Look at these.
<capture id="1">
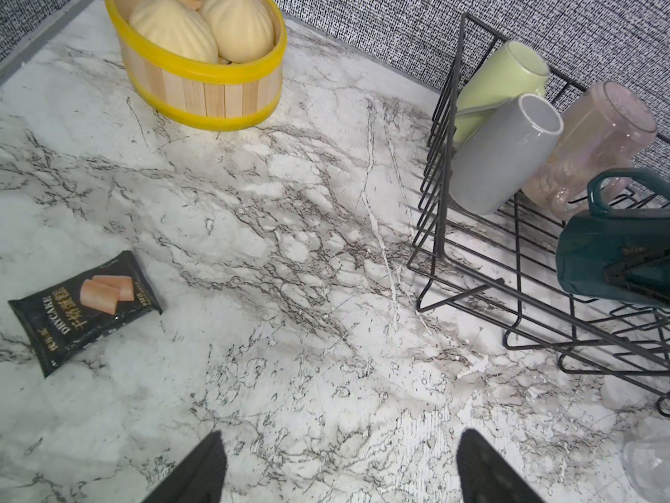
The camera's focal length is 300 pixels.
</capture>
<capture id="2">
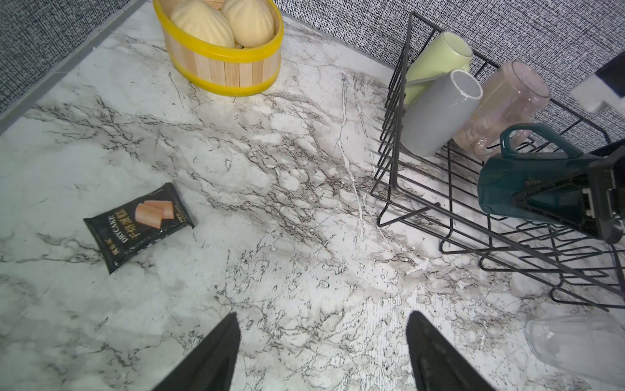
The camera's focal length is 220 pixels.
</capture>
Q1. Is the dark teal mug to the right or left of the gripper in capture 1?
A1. Right

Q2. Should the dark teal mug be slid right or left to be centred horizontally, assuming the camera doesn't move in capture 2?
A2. Left

